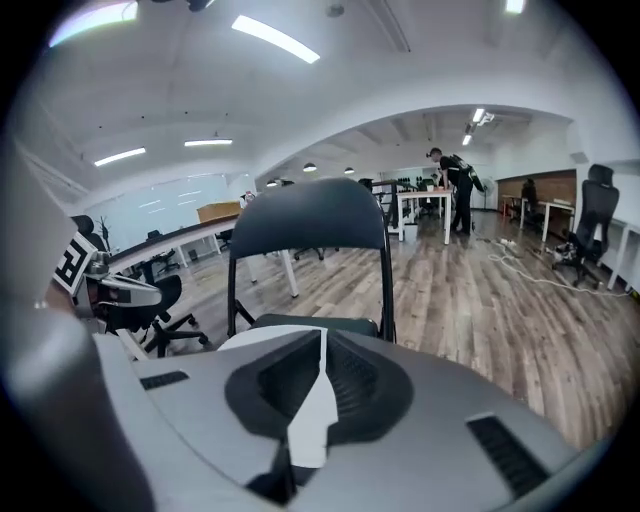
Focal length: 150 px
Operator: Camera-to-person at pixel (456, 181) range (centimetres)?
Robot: 185 cm
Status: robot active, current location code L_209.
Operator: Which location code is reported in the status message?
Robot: The reported location code is L_209.
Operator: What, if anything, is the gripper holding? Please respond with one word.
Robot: Nothing
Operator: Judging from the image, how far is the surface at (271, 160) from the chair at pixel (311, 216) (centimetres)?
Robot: 478 cm
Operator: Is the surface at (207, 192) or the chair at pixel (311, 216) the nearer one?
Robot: The chair at pixel (311, 216)
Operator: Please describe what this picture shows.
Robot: The picture shows a wide-angle view of a white-walled office with desks, several chairs, and a person in dark clothing standing near a white table, with grey robotic equipment in the foreground.
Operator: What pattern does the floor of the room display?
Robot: The floor displays a wood-grain plank pattern.
